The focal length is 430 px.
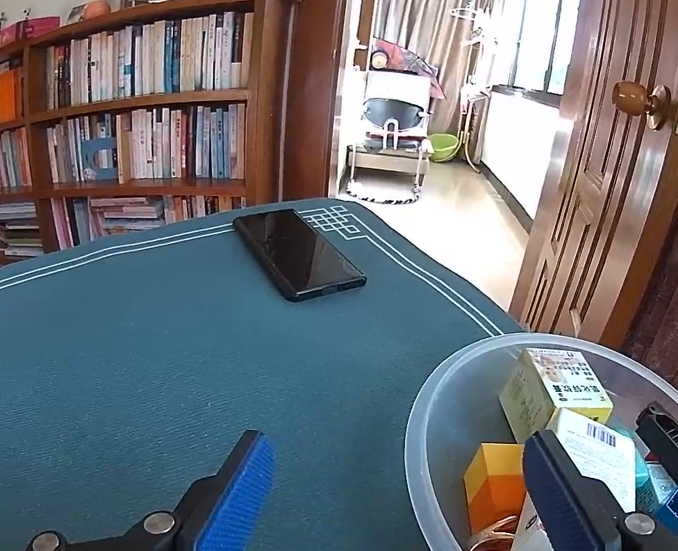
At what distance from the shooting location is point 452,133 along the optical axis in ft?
14.509

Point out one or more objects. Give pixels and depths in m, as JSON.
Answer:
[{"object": "yellow-and-orange block", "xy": [493, 484], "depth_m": 0.163}, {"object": "teal table mat", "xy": [76, 418], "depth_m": 0.222}]

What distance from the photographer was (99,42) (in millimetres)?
979

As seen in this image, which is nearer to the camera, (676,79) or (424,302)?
(424,302)

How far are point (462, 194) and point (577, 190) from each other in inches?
101.63

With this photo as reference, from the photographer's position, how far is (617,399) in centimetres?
24.7

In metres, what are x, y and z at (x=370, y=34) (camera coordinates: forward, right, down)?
(3.858, 0.241, -2.469)

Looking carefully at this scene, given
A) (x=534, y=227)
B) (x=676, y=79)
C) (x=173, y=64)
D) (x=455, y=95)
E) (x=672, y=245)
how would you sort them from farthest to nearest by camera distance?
(x=455, y=95), (x=534, y=227), (x=173, y=64), (x=672, y=245), (x=676, y=79)

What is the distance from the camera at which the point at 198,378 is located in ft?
0.865

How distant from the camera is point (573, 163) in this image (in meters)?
1.006

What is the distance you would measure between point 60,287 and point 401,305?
1.056ft

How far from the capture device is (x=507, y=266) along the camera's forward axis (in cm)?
226.2

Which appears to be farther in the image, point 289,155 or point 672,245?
point 289,155

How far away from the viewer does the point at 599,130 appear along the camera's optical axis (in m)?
0.782

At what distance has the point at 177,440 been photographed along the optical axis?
219 mm

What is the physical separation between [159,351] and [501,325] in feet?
0.892

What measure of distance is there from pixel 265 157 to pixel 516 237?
2.066m

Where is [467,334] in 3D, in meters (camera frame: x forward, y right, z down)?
(0.323, 0.100, 0.046)
